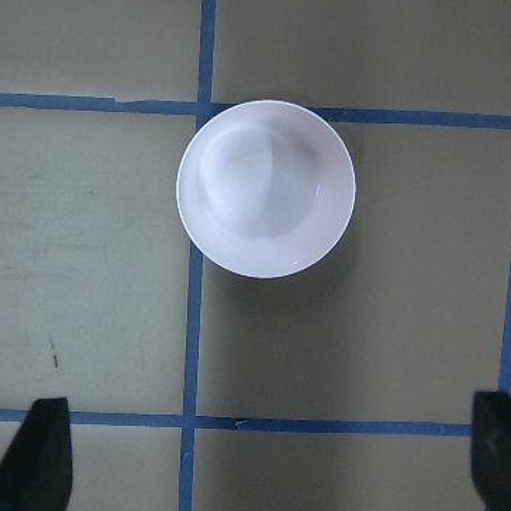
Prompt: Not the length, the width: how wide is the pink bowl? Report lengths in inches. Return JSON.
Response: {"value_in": 4.7}

